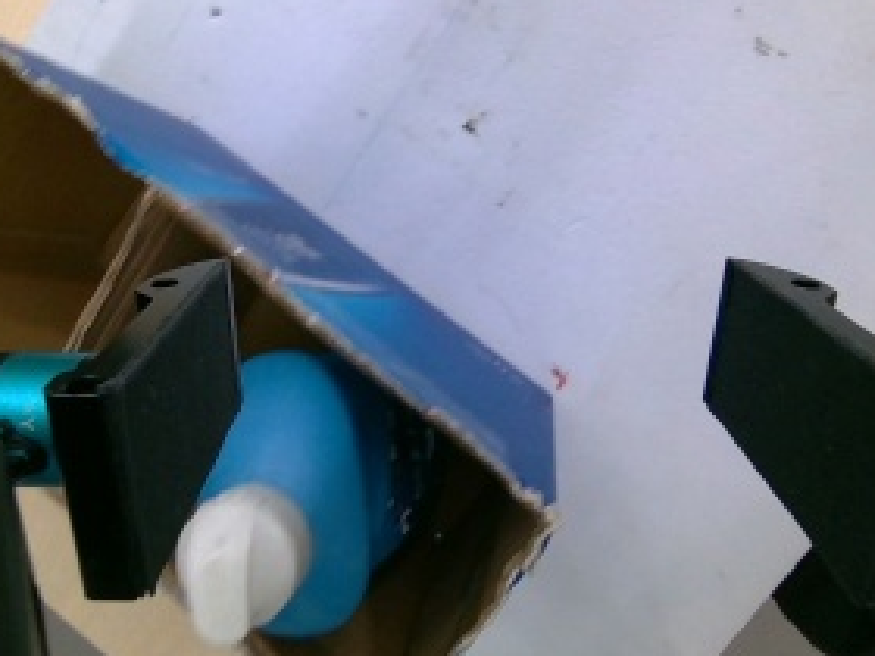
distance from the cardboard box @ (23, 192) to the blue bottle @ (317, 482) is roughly 8.4 inches
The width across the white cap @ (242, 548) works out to 1.3 inches.
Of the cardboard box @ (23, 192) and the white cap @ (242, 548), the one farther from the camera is the cardboard box.
